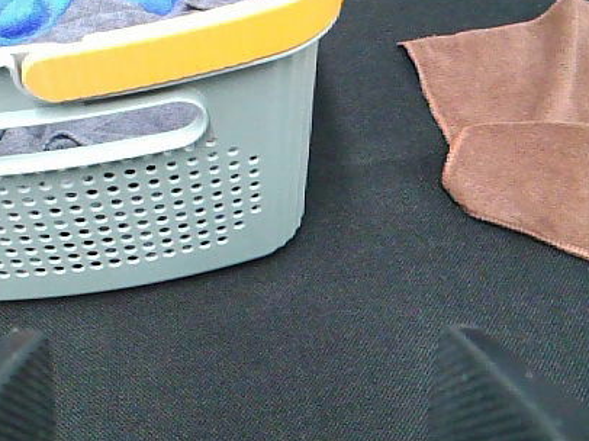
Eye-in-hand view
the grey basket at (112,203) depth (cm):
35.5
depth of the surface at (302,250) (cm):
44.3
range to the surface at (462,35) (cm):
57.0
